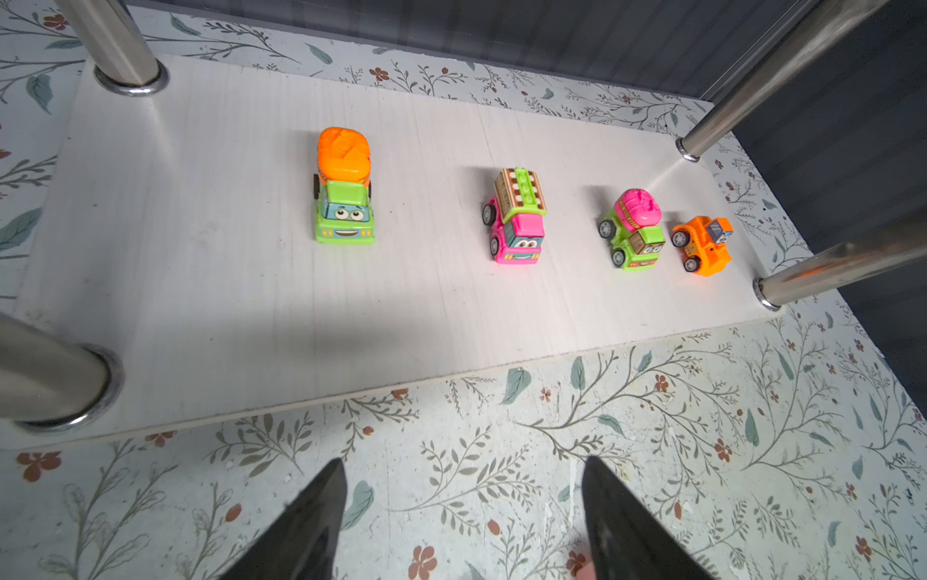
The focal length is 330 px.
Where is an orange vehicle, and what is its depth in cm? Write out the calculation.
Pixel: (703, 236)
Endpoints: (694, 218), (719, 271)
Span in the image = sqrt((719 - 694)^2 + (271 - 218)^2) = 59 px
True span: about 4.5 cm
Depth = focal length * true span / span in the image = 330 * 4.5 / 59 = 25.2 cm
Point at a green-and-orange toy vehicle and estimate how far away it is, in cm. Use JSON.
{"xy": [343, 178], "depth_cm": 16.0}
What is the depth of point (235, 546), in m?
0.167
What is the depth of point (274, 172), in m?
0.184
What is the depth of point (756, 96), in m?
0.290
